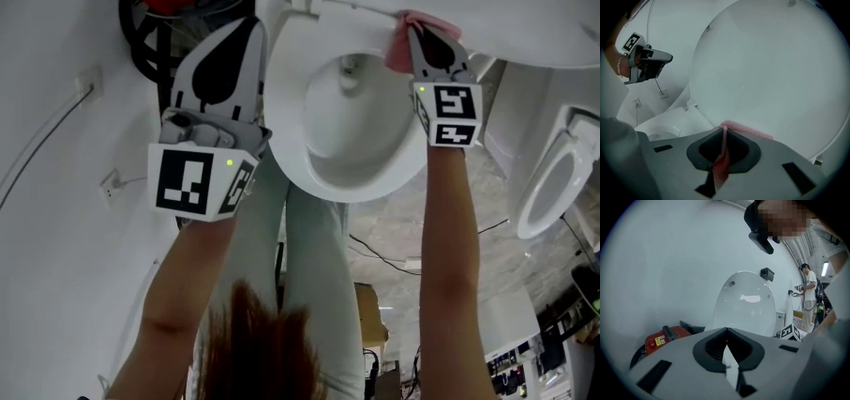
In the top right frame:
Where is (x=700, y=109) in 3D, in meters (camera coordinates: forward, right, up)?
(0.185, -0.082, -0.032)

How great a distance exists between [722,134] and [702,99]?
0.403ft

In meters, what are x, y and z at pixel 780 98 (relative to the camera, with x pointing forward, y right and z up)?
(0.069, 0.082, 0.002)

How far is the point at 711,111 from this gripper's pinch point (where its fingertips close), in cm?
6.0

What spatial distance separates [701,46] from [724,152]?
0.300 m

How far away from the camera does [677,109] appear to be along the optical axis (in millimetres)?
199

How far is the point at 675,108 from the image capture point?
0.661 ft

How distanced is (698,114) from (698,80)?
10.7 cm

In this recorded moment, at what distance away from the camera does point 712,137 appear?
71 millimetres

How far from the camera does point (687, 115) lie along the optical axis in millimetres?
169

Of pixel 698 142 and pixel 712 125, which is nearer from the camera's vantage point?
pixel 698 142

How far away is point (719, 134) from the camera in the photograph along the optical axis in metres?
0.087

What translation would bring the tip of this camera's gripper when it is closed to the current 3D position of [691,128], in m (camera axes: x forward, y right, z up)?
(0.028, -0.083, -0.023)

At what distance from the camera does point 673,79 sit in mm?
481

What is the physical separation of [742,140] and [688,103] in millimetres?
226

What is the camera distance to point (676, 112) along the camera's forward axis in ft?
0.603

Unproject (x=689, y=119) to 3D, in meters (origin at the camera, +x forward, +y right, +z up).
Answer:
(0.158, -0.108, -0.059)

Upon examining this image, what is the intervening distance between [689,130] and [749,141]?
0.151m

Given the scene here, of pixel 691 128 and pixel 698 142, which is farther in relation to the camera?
pixel 691 128

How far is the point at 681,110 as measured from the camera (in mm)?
194

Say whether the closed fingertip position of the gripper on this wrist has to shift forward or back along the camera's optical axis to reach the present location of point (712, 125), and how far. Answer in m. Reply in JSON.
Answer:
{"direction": "forward", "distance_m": 0.031}

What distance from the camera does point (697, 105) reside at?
0.647 ft

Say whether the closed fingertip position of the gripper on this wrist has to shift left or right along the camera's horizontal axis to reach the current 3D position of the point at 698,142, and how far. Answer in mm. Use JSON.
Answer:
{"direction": "left", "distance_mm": 25}

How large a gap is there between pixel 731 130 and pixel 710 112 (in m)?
0.084

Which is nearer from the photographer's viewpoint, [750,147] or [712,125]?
[750,147]
